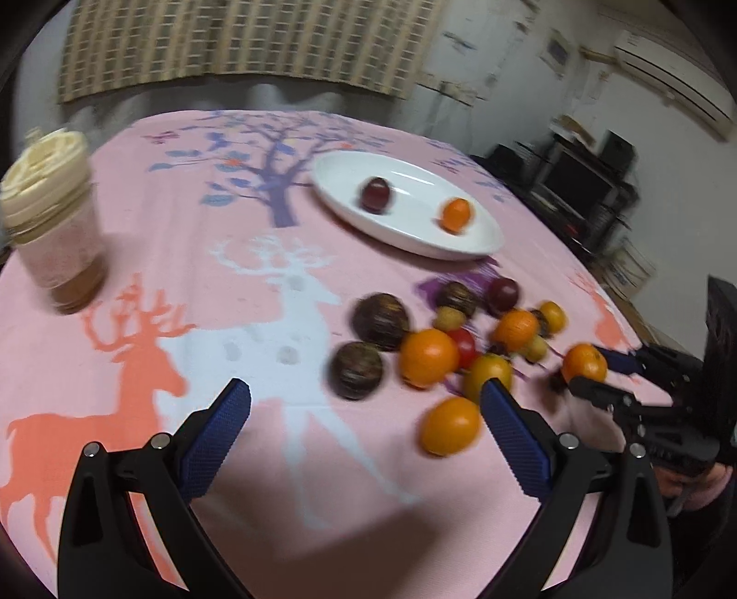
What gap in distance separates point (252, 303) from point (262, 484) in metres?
0.123

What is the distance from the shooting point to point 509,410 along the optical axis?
0.277 feet

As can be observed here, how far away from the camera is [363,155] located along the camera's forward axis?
40.1 cm

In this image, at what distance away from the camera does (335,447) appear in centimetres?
14.3

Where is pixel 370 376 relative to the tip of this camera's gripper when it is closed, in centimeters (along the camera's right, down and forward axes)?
(0.4, 0.8, 3.2)

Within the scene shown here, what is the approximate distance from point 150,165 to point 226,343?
32.5 cm

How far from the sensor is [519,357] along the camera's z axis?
0.236 m

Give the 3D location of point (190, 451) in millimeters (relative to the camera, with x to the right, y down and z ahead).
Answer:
(-50, 42, 62)

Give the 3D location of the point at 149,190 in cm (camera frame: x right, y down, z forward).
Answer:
(-25.2, -13.2, 24.0)

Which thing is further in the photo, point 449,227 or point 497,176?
point 497,176

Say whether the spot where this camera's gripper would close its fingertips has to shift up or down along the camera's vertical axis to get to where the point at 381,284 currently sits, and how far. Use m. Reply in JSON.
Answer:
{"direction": "up", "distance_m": 0.051}

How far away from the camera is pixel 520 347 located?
0.211 meters

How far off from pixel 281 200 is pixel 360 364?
0.219 meters

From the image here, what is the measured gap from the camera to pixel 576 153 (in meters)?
1.096

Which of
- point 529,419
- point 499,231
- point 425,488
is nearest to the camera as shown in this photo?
point 529,419

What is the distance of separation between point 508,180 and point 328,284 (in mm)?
1295

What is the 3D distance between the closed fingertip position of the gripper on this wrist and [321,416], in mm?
45

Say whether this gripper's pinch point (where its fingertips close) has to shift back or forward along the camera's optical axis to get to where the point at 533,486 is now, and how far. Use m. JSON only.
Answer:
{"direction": "back", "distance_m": 0.071}

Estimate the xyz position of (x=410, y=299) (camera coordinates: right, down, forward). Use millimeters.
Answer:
(40, -3, 246)

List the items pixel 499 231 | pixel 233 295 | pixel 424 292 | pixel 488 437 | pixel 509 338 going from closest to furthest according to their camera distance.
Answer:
1. pixel 488 437
2. pixel 233 295
3. pixel 509 338
4. pixel 424 292
5. pixel 499 231

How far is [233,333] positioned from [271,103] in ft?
3.575

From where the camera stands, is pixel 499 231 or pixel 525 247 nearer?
pixel 499 231

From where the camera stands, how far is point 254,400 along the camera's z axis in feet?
0.481

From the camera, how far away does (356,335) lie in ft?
0.669

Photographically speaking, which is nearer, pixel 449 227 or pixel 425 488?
pixel 425 488

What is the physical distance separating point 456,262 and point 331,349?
192 mm

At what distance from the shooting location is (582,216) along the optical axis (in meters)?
1.147
